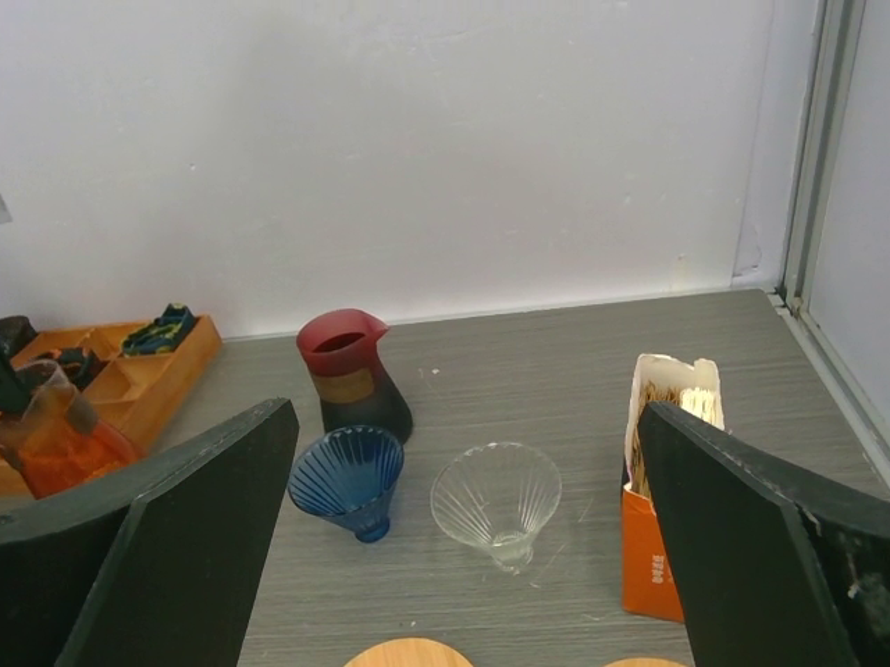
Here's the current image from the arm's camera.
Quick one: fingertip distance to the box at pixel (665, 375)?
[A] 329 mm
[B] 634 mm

A

